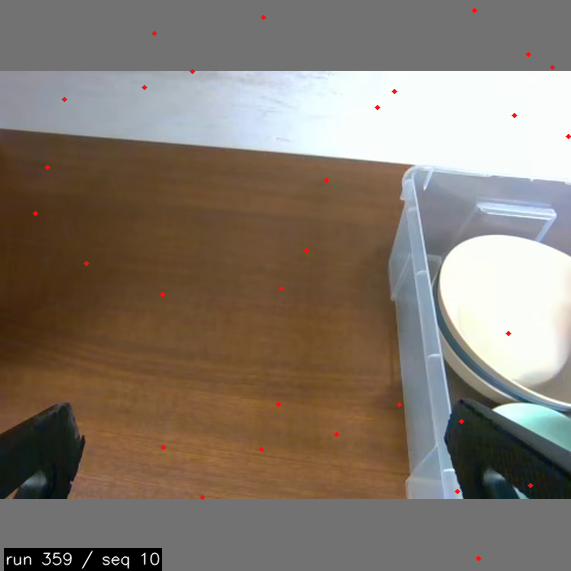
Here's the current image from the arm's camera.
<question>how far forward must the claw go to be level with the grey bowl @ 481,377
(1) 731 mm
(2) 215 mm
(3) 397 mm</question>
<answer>2</answer>
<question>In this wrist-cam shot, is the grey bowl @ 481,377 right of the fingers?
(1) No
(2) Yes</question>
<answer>2</answer>
